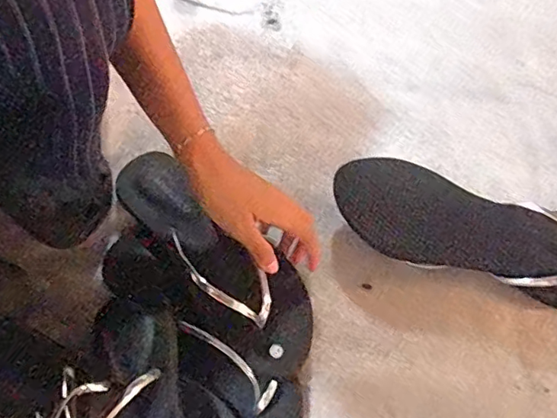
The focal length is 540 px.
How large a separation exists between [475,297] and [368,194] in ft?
0.488

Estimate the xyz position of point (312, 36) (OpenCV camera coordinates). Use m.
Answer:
(0.039, -0.200, 0.626)

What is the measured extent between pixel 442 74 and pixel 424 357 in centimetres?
31.5

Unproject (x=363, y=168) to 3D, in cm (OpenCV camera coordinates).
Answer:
(8.1, -3.8, 52.1)

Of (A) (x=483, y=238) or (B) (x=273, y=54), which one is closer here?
(A) (x=483, y=238)

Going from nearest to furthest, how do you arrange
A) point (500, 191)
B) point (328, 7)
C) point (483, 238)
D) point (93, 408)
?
1. point (93, 408)
2. point (483, 238)
3. point (500, 191)
4. point (328, 7)

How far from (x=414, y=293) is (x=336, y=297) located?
0.254ft

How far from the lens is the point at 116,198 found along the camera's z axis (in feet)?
1.753

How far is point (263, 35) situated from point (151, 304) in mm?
328

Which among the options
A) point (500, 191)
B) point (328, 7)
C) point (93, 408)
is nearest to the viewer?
point (93, 408)

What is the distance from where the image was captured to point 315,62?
0.613 metres

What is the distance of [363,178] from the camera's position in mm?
519

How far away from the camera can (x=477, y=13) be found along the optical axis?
641 millimetres

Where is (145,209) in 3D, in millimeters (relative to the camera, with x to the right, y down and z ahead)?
(-130, 0, 530)

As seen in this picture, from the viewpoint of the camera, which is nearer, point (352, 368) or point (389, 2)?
point (352, 368)

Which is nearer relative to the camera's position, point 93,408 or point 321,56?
point 93,408

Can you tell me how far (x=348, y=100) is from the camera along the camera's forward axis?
601 millimetres

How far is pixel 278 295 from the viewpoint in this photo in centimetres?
50.3

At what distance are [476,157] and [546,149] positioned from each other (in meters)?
0.080

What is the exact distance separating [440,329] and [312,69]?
12.23 inches

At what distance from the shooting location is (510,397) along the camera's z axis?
20.09 inches

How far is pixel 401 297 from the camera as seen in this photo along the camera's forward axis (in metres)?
0.535

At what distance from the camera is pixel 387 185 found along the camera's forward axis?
0.521 meters
